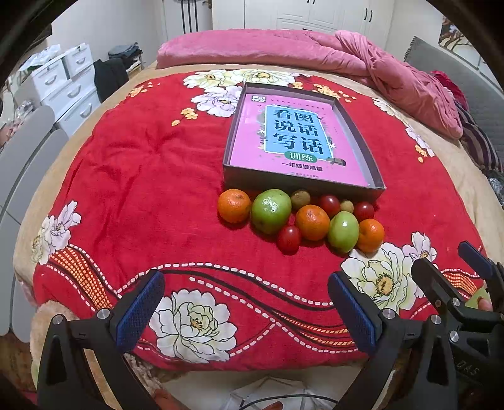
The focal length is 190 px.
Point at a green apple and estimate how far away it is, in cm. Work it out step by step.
Position in the image: (272, 207)
Endpoints: (260, 230), (281, 190)
Size in the image = sqrt((281 - 260)**2 + (230 - 190)**2) = 45 px
Physical size ~ 5.2 cm
Depth = focal length * physical size / size in the image = 190 * 5.2 / 45 = 22.0 cm
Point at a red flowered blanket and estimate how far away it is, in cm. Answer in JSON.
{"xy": [135, 204], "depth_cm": 22.6}
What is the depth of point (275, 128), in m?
0.322
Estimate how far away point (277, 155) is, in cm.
28.4
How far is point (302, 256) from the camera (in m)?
0.211
